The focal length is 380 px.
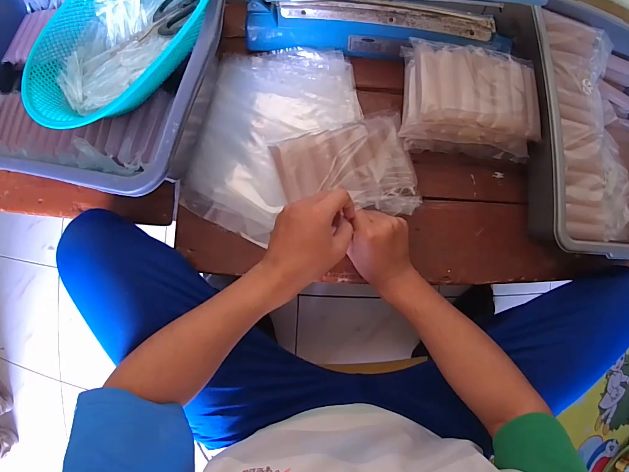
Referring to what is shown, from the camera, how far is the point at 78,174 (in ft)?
1.188

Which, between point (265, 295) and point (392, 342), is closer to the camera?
point (265, 295)

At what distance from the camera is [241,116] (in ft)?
1.680

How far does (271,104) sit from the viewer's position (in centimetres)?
50.9

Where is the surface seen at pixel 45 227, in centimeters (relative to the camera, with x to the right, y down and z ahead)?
(-72.8, -0.5, 83.2)

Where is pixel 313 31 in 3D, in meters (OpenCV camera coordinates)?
(0.000, -0.288, 0.479)

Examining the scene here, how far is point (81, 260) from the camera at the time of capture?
0.390m

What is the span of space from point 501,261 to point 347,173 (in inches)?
10.21

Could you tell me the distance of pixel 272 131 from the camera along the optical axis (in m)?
0.507

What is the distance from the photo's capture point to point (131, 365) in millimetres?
348

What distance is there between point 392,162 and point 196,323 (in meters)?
0.316

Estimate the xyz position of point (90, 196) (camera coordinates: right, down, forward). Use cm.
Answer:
(-34.2, -5.4, 50.2)

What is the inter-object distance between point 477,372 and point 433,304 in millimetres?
99

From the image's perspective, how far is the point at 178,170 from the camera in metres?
0.496

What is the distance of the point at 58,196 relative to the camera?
0.500m

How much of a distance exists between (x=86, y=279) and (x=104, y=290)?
31mm

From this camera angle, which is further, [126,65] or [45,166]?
[126,65]

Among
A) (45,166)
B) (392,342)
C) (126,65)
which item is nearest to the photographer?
(45,166)

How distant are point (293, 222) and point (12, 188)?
52.6cm

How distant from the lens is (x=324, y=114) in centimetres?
50.9

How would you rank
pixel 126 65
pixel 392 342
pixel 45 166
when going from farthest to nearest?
pixel 392 342, pixel 126 65, pixel 45 166

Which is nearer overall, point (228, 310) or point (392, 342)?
point (228, 310)

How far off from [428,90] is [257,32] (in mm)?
250
